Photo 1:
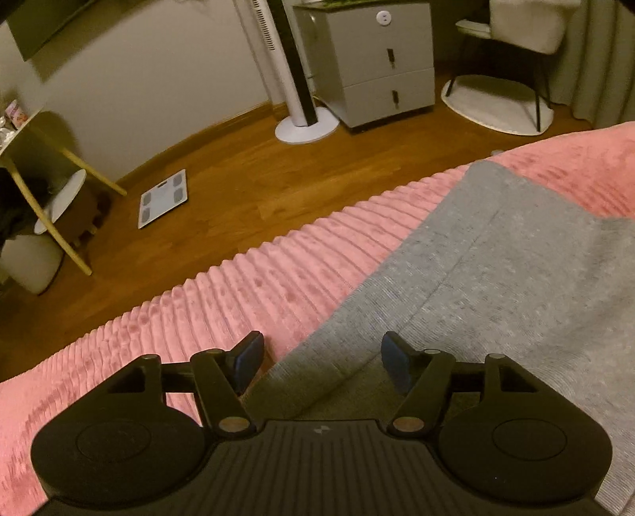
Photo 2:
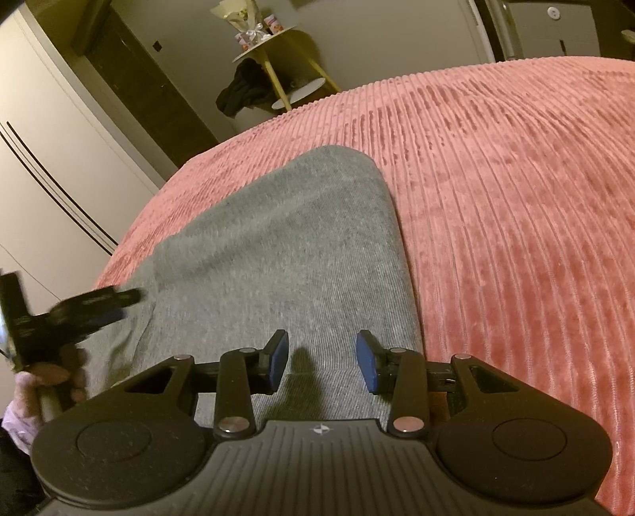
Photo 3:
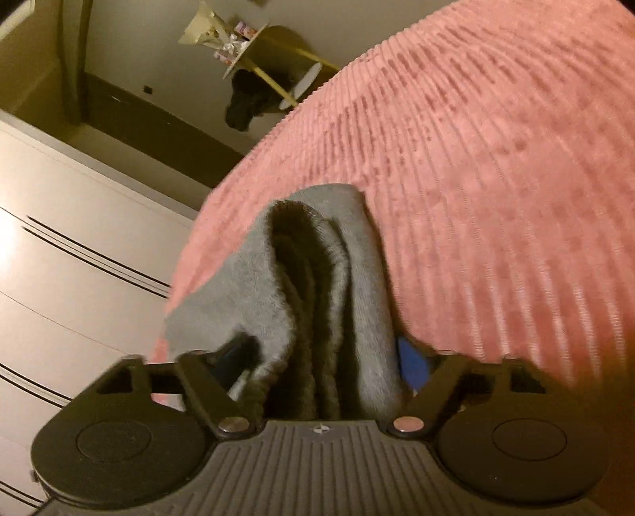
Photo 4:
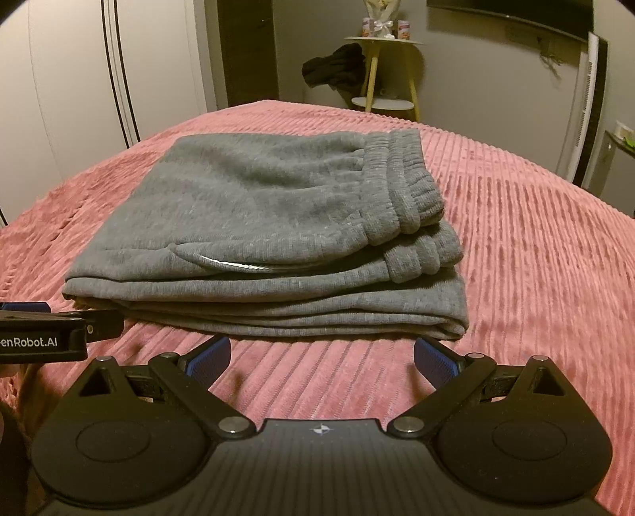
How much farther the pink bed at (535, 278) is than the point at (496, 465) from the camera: 16.5 cm.
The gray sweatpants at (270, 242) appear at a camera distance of 16.8 cm.
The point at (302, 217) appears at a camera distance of 20.7 cm.
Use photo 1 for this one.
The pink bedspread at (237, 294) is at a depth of 18.8 cm.
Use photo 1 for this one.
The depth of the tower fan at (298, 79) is 100.7 cm.
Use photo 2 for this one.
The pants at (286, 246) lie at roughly 21.3 cm from the camera.
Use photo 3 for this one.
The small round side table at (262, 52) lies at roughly 148.2 cm from the camera.
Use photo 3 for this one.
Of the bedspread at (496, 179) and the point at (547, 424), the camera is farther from the bedspread at (496, 179).
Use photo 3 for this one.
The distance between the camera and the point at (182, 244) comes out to 150.9 cm.
